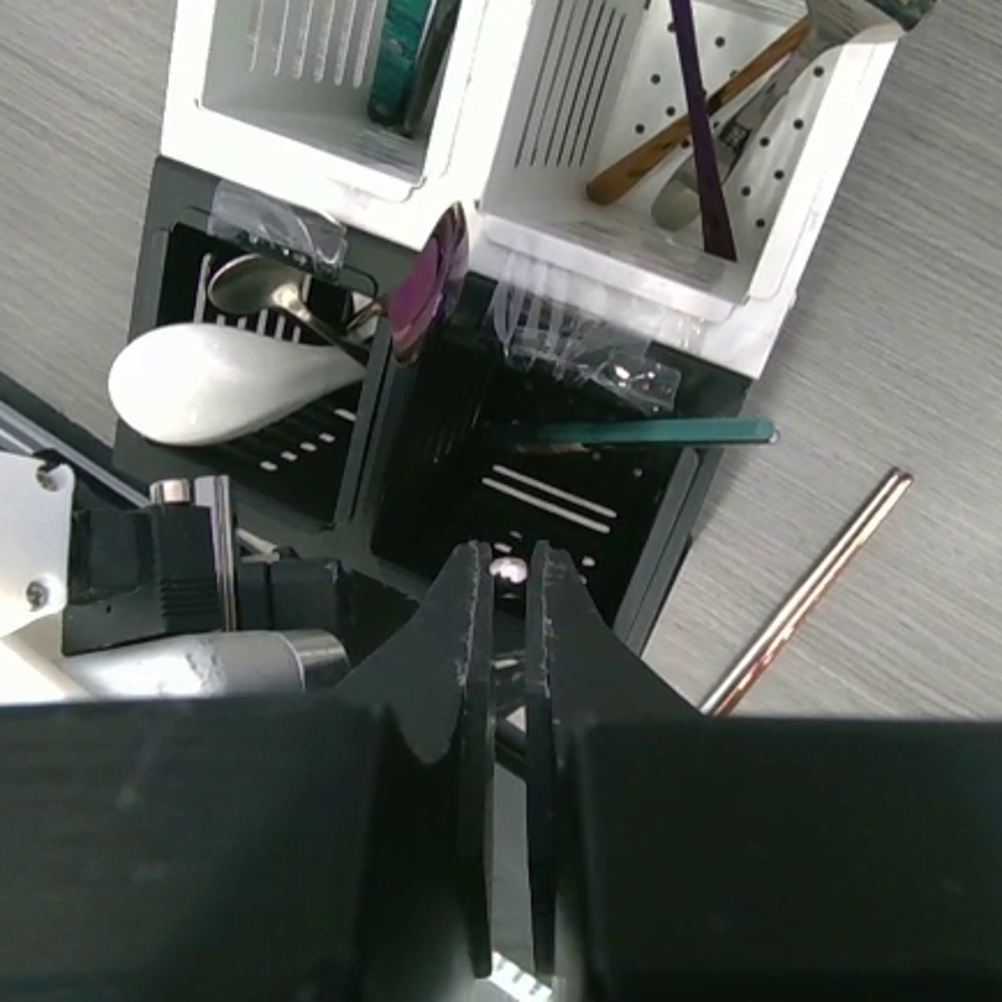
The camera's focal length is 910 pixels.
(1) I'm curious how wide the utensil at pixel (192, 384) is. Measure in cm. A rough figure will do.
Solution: The span of the utensil at pixel (192, 384) from edge to edge is 3 cm.
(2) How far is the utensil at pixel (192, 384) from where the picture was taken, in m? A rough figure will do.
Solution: The distance from the camera to the utensil at pixel (192, 384) is 0.27 m.
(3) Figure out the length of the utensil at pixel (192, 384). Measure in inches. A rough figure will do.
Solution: The overall length of the utensil at pixel (192, 384) works out to 3 in.
